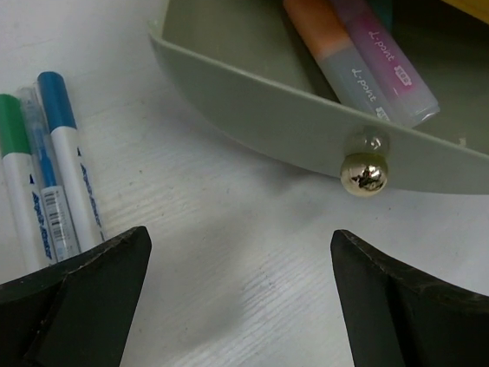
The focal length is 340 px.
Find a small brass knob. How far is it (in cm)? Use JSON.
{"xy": [364, 171], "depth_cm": 16.2}
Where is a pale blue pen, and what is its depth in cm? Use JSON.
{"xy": [54, 199], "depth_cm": 16.7}
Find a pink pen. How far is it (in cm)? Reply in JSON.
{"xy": [402, 86], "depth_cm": 19.0}
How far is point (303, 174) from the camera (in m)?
0.226
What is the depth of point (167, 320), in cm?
18.4
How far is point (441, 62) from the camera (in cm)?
21.4
